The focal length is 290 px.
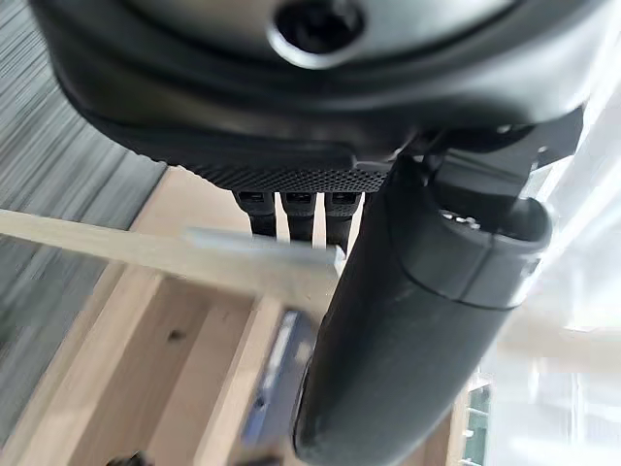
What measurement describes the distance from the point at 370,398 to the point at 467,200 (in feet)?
0.145

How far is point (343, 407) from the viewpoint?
64 mm

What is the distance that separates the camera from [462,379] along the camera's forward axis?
0.200 ft

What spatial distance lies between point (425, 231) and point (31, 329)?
85.2cm

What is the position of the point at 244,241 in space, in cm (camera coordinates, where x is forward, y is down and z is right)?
(15.6, -0.2, -4.3)

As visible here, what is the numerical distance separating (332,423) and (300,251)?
91 millimetres

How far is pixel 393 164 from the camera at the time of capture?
0.202 feet

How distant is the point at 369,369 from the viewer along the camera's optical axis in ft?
0.195

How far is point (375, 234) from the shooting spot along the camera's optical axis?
0.055 metres

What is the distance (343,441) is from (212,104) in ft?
0.244

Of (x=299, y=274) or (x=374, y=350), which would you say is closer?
(x=374, y=350)

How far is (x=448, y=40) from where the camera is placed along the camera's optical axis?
0.133 feet

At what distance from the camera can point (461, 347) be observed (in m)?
0.057

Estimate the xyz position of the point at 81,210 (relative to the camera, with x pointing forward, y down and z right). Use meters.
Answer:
(0.625, -0.072, -0.517)

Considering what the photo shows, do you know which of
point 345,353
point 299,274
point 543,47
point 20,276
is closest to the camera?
point 543,47

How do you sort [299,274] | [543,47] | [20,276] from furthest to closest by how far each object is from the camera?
1. [20,276]
2. [299,274]
3. [543,47]

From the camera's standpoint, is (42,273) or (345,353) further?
(42,273)

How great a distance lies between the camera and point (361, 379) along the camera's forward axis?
0.198 ft

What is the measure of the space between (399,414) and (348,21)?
0.236 ft

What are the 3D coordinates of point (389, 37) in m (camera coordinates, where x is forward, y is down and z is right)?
(0.040, -0.028, 0.009)

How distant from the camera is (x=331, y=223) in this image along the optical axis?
144 mm

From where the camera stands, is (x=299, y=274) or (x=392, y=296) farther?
(x=299, y=274)

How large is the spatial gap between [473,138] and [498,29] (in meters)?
0.017
